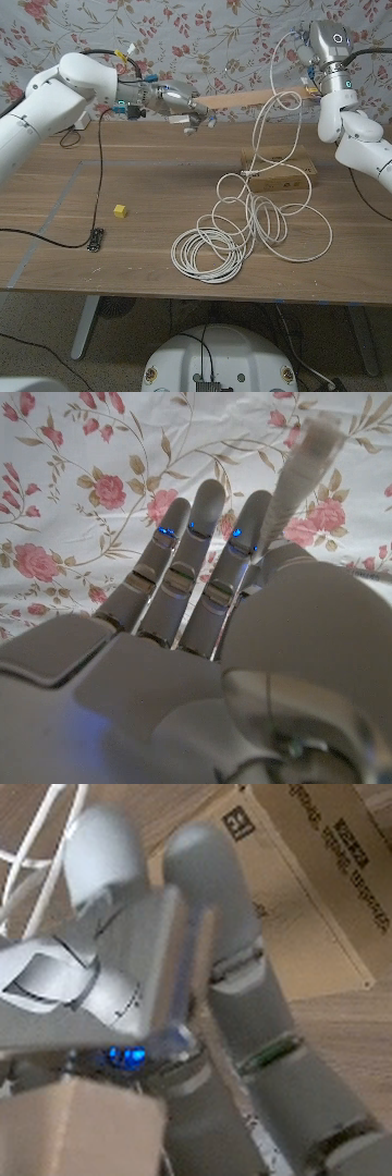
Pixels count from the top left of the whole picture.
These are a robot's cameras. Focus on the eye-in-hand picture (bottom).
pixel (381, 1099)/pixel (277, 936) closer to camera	pixel (277, 936)
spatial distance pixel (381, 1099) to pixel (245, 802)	34.9 cm
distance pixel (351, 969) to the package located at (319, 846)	7.5 cm
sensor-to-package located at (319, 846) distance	37.4 cm
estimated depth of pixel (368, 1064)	56.6 cm
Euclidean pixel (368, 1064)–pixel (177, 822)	27.6 cm
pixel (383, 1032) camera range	52.7 cm
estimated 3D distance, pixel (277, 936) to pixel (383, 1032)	16.9 cm
